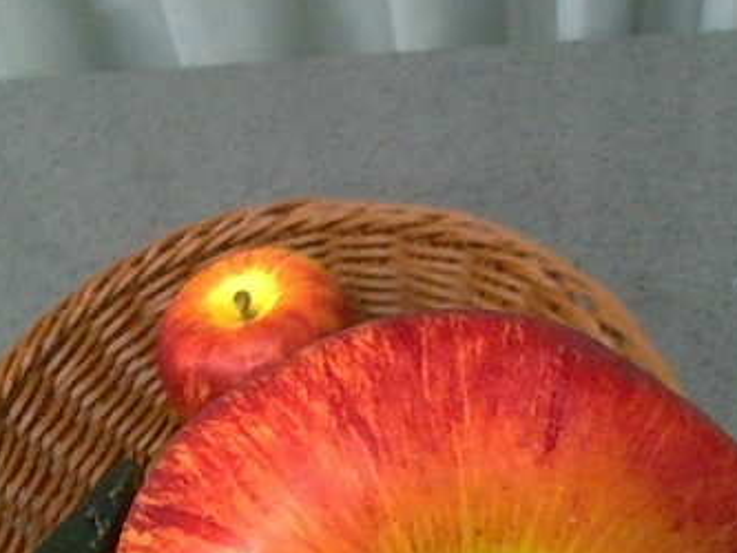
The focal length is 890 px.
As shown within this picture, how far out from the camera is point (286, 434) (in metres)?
0.07

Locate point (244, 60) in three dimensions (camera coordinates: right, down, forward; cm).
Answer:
(-8.0, -13.9, 56.9)

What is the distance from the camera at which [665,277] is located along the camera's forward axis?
38.4cm

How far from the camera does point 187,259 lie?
1.107 feet

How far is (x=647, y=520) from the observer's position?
6.9cm

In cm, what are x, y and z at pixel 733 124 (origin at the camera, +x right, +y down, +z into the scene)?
(18.6, -7.7, 45.6)

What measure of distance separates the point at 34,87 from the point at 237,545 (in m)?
0.58

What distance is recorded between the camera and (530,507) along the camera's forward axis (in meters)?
0.07

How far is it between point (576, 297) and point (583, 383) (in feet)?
0.75

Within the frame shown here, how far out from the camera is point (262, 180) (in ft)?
1.55

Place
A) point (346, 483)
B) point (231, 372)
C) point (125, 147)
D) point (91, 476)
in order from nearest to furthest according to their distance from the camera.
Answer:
1. point (346, 483)
2. point (231, 372)
3. point (91, 476)
4. point (125, 147)

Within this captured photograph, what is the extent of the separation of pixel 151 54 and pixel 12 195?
168 millimetres

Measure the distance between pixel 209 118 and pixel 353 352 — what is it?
46.9 centimetres

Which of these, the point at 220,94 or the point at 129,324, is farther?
the point at 220,94

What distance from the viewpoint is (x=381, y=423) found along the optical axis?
7.0 centimetres

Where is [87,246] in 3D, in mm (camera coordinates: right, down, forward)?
(-145, -15, 451)

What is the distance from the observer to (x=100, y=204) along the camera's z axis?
475 mm

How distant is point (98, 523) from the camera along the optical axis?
7.9 cm

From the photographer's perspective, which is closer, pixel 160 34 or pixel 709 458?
pixel 709 458

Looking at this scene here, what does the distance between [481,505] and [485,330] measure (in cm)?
1.6

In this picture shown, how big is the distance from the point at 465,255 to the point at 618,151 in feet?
0.56

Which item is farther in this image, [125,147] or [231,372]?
[125,147]

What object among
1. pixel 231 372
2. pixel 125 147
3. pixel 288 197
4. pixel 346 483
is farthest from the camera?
pixel 125 147
